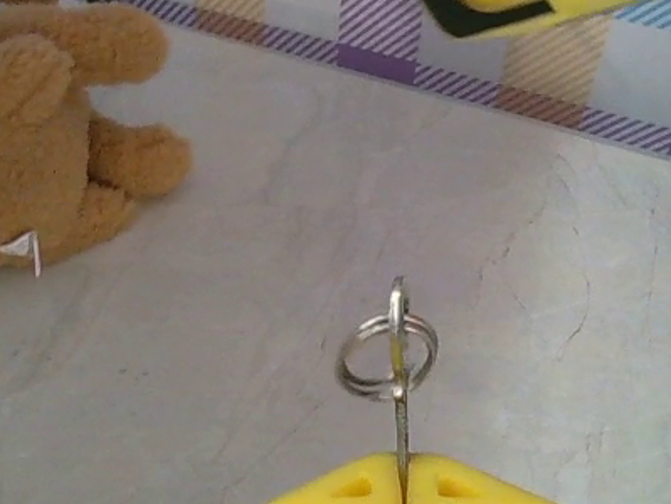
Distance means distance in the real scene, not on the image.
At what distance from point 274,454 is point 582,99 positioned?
1.547 feet

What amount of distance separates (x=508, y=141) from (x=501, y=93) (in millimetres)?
136

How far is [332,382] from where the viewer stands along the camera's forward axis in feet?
1.13

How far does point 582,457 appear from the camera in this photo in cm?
31.4

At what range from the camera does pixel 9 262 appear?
0.38m

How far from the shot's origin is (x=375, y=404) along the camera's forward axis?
336 mm

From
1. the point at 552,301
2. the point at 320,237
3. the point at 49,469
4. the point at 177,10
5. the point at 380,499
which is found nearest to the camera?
the point at 380,499

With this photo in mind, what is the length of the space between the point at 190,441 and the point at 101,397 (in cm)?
5.3

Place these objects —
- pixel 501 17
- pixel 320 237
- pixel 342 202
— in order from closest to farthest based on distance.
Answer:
pixel 501 17, pixel 320 237, pixel 342 202

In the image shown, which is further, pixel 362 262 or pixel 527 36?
pixel 527 36

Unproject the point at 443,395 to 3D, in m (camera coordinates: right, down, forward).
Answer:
(0.056, 0.075, 0.340)

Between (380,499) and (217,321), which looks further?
(217,321)

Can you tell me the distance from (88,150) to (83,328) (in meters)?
0.11

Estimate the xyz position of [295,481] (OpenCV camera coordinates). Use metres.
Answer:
(-0.018, 0.104, 0.302)

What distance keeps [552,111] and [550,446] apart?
41.1 cm

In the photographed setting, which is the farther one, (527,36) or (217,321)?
(527,36)

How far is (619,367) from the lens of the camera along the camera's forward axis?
1.173 feet

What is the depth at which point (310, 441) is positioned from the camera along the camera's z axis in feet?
1.04

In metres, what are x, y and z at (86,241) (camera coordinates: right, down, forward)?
(-0.148, -0.007, 0.409)

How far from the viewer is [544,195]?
0.48 meters

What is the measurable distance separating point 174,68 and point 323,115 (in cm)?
15.1

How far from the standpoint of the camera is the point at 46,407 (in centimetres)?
32.8

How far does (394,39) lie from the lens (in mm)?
669
